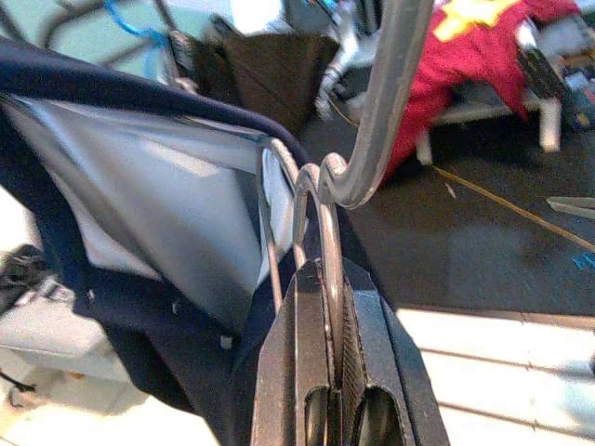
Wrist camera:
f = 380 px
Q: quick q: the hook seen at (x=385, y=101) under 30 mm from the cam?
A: no
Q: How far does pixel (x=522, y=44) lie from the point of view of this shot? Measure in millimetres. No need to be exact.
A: 1096 mm
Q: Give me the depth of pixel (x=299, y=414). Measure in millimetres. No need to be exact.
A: 62 mm
